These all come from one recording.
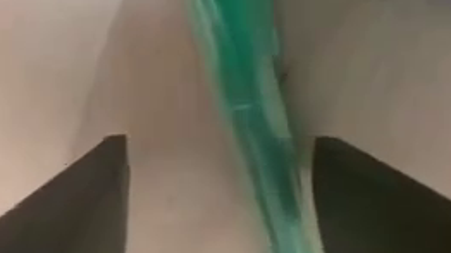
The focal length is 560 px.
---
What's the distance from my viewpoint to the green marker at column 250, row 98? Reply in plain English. The camera is separated from the green marker at column 250, row 98 by 110mm.
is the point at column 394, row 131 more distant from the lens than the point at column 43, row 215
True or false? True.
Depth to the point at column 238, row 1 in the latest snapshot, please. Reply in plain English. The point at column 238, row 1 in the latest snapshot is at a depth of 105mm.
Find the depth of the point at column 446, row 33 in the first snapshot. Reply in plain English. The point at column 446, row 33 in the first snapshot sits 110mm from the camera.
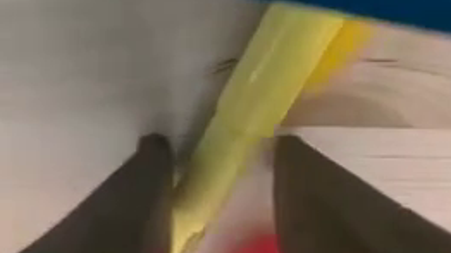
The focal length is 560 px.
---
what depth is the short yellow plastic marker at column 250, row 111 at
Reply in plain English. From where the picture was taken, the short yellow plastic marker at column 250, row 111 is about 95mm away.
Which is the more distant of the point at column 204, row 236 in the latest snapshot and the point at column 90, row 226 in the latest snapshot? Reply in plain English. Between the point at column 204, row 236 in the latest snapshot and the point at column 90, row 226 in the latest snapshot, the more distant from the lens is the point at column 204, row 236 in the latest snapshot.
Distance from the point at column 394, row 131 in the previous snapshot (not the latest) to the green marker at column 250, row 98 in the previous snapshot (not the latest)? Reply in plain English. The distance separating the green marker at column 250, row 98 in the previous snapshot (not the latest) and the point at column 394, row 131 in the previous snapshot (not the latest) is roughly 30mm.
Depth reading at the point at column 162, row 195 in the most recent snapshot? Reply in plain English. Along the camera's viewing axis, the point at column 162, row 195 in the most recent snapshot is 82mm out.
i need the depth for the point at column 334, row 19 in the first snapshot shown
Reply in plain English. Measured from the camera, the point at column 334, row 19 in the first snapshot shown is 109mm away.
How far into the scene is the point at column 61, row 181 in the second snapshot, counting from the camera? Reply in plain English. The estimated depth of the point at column 61, row 181 in the second snapshot from the camera is 113mm.
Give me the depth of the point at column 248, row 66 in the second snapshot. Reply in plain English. The camera's distance to the point at column 248, row 66 in the second snapshot comes out to 93mm.
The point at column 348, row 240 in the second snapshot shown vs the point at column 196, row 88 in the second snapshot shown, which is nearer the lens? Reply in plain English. Weighing the point at column 348, row 240 in the second snapshot shown against the point at column 196, row 88 in the second snapshot shown for camera distance, the nearer is the point at column 348, row 240 in the second snapshot shown.
